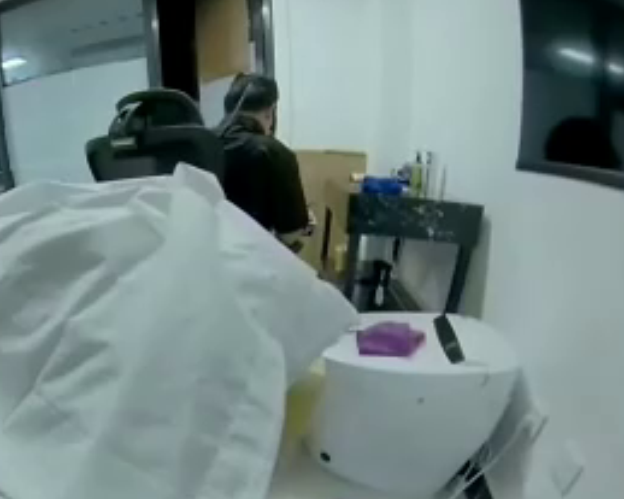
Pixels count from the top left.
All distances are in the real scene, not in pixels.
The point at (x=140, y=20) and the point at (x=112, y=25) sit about 0.8 ft from each other.
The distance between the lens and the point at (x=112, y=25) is 8.6 ft.
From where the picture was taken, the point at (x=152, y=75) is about 8.9 ft away.
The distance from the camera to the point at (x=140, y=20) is 8.6 ft.
